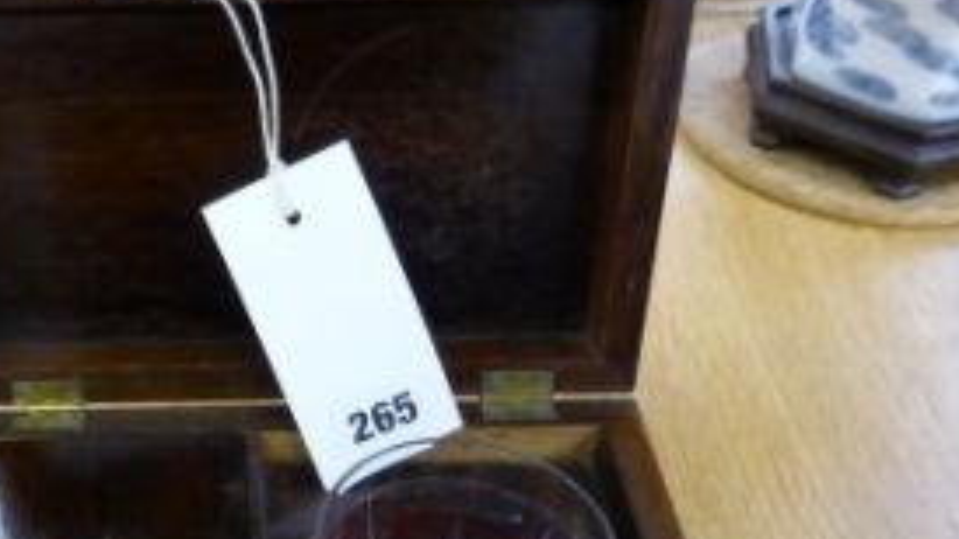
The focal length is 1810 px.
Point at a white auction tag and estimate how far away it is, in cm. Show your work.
Location: (334, 316)
Edges: (281, 169), (397, 460)
Span in pixels = sqrt((397 - 281)**2 + (460 - 169)**2) = 313 px
True span ~ 9.4 cm
Distance = focal length * true span / span in pixels = 1810 * 9.4 / 313 = 54.4 cm
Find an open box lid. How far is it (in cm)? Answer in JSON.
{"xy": [176, 131], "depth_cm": 54.6}
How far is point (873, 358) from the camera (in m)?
0.719
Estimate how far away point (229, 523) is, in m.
0.567
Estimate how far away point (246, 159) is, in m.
0.551
